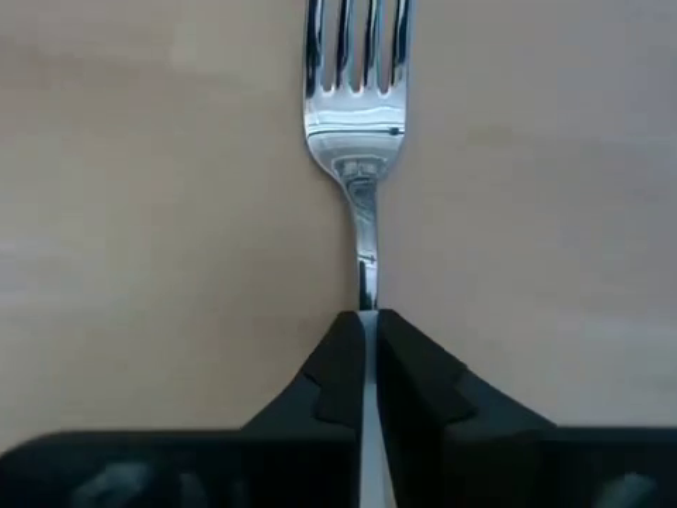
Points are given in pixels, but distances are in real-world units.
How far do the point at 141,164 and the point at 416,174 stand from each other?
7.0cm

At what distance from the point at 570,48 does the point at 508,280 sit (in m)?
0.071

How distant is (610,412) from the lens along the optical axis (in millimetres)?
126

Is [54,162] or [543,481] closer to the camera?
[543,481]

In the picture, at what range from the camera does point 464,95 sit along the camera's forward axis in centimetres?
12.7

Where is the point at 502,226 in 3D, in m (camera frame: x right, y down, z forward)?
(0.045, -0.008, 0.126)

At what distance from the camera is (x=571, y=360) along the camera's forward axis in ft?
0.413

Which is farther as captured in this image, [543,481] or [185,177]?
[185,177]

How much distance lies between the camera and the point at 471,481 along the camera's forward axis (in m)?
0.054

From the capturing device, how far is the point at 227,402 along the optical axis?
110mm

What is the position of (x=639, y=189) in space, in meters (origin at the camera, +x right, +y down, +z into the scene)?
(0.088, -0.019, 0.134)

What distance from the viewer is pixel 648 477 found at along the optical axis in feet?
0.114

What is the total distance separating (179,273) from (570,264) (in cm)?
10.5

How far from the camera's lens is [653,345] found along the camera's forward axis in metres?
0.130

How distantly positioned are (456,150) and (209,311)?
78mm

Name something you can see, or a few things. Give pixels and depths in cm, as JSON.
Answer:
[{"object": "silver fork", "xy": [357, 116], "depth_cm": 11.7}]

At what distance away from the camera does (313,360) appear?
78 millimetres
